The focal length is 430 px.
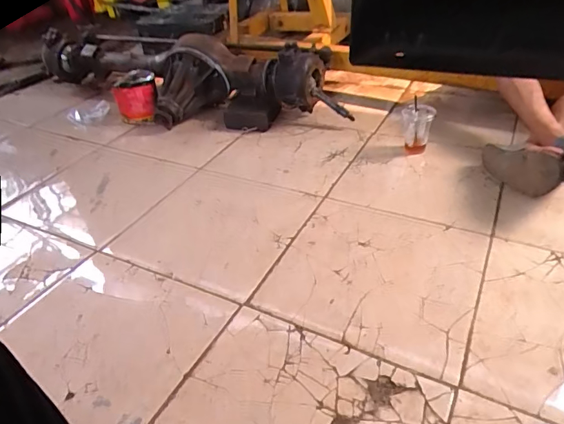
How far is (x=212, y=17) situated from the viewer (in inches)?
61.44

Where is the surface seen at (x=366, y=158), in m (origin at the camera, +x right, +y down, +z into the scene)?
(0.232, -0.149, 1.194)

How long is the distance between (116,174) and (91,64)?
53.5 cm

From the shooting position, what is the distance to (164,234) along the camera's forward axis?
0.993m

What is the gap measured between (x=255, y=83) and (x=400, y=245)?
676 millimetres

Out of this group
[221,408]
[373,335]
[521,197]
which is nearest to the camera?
[221,408]

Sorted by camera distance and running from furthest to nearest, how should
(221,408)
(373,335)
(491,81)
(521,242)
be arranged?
(491,81) > (521,242) > (373,335) > (221,408)

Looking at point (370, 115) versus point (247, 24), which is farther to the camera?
point (247, 24)

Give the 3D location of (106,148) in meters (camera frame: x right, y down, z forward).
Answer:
(-0.500, -0.179, 1.230)

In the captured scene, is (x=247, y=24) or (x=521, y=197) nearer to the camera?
(x=521, y=197)

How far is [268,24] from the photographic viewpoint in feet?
5.611

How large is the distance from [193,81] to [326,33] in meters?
0.527

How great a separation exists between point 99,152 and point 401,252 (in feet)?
2.848

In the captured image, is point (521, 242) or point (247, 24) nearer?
point (521, 242)

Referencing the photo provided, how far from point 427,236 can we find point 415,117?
348 mm

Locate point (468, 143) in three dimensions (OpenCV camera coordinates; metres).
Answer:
(0.529, -0.195, 1.231)

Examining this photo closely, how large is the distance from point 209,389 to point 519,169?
2.708ft

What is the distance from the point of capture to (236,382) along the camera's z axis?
69.6 cm

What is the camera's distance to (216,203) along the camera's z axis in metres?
1.053

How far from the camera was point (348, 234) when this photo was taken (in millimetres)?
963

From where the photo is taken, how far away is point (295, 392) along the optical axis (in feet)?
2.247

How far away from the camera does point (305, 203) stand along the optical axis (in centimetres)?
105.9

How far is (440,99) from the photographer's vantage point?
4.928 ft
